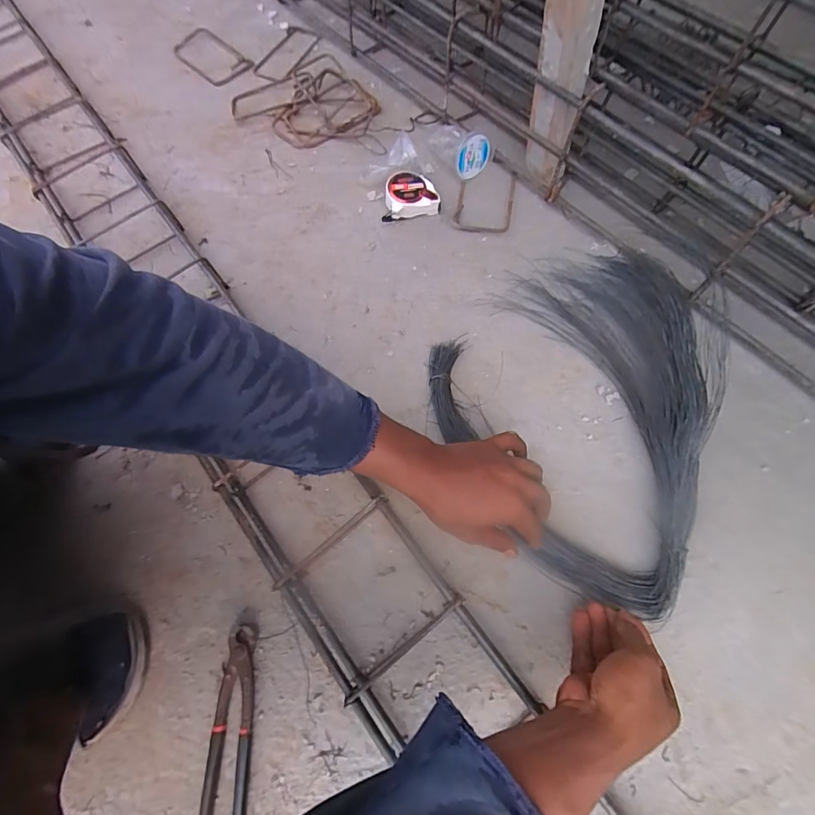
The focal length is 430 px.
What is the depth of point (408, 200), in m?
0.64
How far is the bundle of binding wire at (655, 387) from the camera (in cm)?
52.4
